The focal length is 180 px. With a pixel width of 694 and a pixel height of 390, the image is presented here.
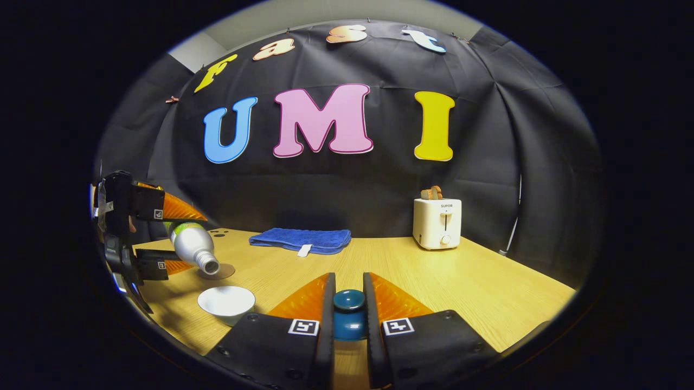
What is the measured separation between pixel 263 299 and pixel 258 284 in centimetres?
6.4

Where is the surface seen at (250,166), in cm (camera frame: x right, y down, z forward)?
(-40.8, -15.8, 63.5)

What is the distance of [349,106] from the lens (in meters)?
0.553

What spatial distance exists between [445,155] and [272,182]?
0.685m

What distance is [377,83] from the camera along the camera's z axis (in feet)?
1.709

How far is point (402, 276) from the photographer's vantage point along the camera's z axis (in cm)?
32.3

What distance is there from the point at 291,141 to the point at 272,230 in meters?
0.425

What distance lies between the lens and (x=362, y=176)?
2.055ft

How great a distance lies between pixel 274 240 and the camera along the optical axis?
1.839 feet

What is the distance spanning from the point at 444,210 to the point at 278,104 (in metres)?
0.740

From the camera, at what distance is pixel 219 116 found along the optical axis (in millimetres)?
561

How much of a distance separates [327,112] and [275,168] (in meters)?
0.317

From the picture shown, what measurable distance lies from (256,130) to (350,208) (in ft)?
1.758

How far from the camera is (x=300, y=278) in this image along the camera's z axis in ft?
1.072

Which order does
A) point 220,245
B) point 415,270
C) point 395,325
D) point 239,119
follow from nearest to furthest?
1. point 395,325
2. point 415,270
3. point 220,245
4. point 239,119

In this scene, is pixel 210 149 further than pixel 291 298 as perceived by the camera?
Yes

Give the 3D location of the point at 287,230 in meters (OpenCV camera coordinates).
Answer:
(-0.257, 0.148, 0.688)

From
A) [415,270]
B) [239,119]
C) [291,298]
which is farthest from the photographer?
[239,119]

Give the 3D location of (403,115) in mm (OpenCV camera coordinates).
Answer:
(203, -348, 542)

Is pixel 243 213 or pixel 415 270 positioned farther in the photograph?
pixel 243 213

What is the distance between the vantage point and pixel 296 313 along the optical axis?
0.076m

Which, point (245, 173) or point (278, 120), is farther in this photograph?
point (245, 173)

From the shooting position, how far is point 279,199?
2.195 feet
